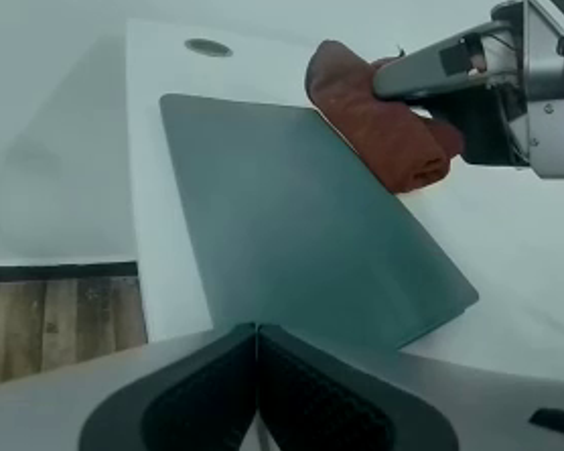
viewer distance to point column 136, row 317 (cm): 89
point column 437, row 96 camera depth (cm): 22
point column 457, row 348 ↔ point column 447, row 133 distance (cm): 16
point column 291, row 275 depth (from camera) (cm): 16
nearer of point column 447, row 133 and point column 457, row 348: point column 457, row 348
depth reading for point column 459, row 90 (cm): 21
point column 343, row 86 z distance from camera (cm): 25
